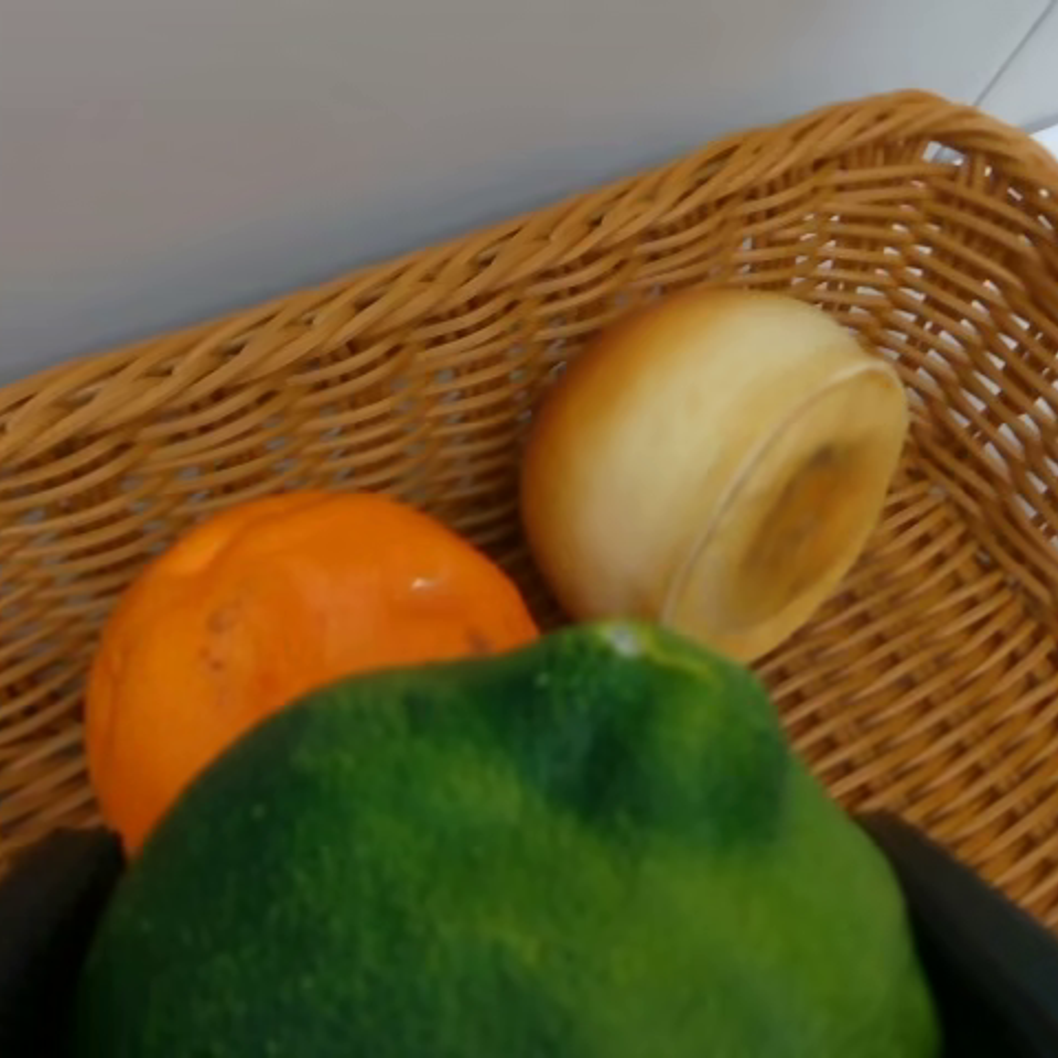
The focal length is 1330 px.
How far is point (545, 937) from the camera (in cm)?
7.6
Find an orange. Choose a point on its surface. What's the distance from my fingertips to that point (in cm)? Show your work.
Where the fingertips would meet: at (473, 863), depth ≈ 12.4 cm
Orange: at (283, 629), depth ≈ 18.8 cm
Ahead = object depth − fingertip depth = 18.8 − 12.4 = 6.4 cm
Right of the fingertips ≈ -2.5 cm
Down from the fingertips ≈ -1.7 cm
Straight-line distance = √(ahead² + right² + down²) = √(6.4² + (-2.5)² + (-1.7)²) = 7.1 cm
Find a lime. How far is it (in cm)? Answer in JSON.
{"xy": [514, 884], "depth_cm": 7.8}
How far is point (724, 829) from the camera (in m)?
0.082
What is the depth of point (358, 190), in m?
0.232
